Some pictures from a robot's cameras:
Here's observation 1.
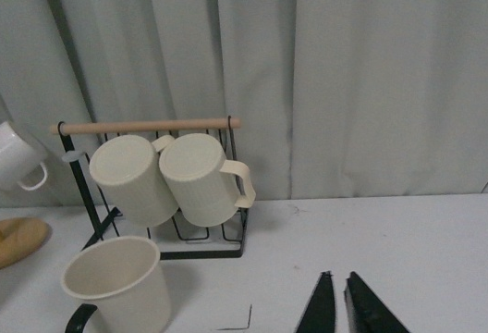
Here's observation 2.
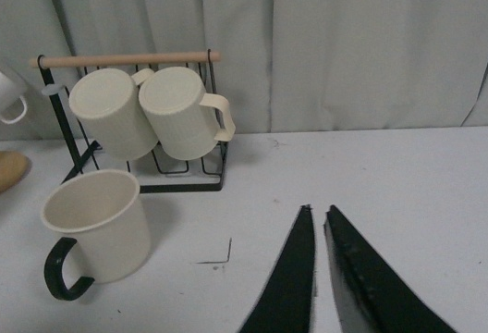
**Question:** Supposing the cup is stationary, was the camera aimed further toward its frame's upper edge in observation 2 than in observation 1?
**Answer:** no

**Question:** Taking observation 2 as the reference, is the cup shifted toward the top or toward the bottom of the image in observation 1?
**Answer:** toward the bottom

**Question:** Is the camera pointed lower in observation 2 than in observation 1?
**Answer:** yes

